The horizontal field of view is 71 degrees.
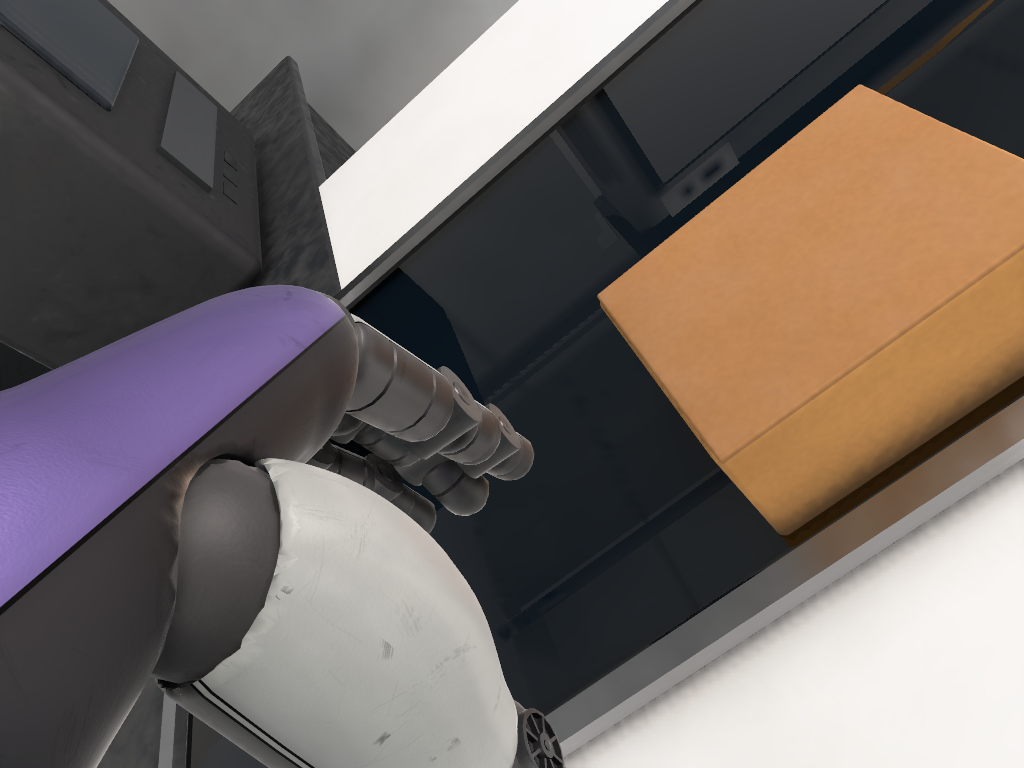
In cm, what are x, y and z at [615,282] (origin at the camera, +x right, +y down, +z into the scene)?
(7.2, -7.1, 49.9)

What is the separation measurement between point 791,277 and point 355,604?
0.360 meters

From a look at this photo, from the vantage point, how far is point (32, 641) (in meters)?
0.085

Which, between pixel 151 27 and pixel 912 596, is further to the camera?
pixel 151 27

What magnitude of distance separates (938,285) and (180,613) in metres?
0.373

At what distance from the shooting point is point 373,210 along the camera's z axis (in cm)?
111.4

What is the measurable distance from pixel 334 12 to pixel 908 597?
263.7 centimetres

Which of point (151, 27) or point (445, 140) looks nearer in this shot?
point (445, 140)

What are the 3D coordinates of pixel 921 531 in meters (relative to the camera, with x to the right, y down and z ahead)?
(0.240, 0.086, 0.418)

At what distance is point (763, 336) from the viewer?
0.405 m

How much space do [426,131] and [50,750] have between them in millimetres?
1165

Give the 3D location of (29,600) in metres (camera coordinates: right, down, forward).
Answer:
(-0.058, 0.026, 0.086)

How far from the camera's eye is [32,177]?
1017 millimetres

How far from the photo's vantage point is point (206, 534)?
0.381 feet

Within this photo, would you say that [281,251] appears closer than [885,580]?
No

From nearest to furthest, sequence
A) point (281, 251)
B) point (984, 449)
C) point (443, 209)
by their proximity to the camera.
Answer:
point (984, 449) → point (443, 209) → point (281, 251)

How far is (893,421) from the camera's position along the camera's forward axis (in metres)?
0.406

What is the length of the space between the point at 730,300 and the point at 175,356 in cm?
35.7

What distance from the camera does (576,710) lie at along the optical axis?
1.504 feet

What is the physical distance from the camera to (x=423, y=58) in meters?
2.648

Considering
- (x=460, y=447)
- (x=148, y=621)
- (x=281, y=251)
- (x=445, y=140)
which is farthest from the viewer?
(x=281, y=251)

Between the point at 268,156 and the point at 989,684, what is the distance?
159.4 centimetres

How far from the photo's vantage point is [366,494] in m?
0.140
